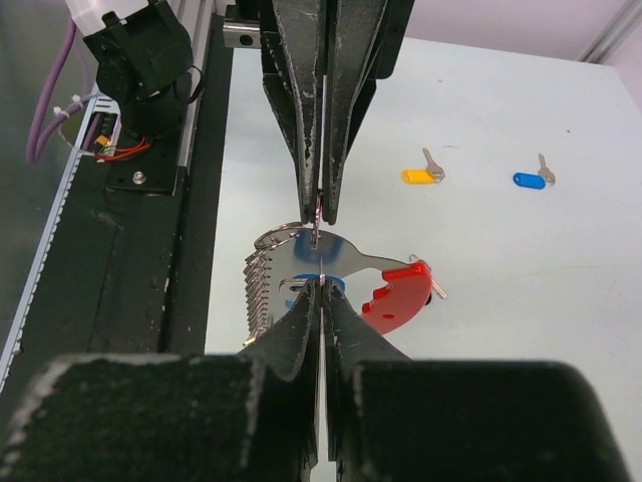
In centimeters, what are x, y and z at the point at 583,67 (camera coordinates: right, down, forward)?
(47.5, -32.3, 71.4)

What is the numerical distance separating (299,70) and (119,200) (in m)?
0.359

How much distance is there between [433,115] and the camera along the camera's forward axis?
1.909ft

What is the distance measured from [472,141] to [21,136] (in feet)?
1.896

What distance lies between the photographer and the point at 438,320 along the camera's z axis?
42.4 centimetres

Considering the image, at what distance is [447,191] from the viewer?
1.692 ft

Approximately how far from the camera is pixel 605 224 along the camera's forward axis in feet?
1.751

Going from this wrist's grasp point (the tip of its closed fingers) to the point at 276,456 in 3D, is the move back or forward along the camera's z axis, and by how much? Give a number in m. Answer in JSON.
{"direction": "back", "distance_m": 0.101}

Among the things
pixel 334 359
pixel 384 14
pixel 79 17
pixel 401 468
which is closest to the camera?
pixel 401 468

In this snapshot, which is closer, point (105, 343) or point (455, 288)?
point (105, 343)

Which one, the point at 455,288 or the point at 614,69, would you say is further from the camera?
the point at 614,69

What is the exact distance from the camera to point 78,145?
1.475 ft

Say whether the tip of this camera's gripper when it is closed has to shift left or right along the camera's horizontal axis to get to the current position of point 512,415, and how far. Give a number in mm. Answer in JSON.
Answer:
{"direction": "right", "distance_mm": 16}

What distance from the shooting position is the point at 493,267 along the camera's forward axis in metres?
0.469

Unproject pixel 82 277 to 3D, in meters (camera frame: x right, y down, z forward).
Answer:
(-0.234, 0.033, 0.375)

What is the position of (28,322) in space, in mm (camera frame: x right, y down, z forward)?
(-267, 71, 348)

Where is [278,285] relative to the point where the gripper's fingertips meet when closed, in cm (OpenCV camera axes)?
(-2.3, 0.4, 4.9)

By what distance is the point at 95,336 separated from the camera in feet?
1.153

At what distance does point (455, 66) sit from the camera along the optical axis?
2.135 feet

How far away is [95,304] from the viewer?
14.37 inches

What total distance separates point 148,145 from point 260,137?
13.4cm

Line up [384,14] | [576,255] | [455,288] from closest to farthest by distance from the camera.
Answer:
[384,14] → [455,288] → [576,255]

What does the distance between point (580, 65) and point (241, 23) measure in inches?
30.52

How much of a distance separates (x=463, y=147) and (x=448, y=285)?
22.6cm

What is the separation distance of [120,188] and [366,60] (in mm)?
373

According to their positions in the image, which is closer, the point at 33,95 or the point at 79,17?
the point at 79,17

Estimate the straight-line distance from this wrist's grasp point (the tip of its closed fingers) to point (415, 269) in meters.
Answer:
0.071
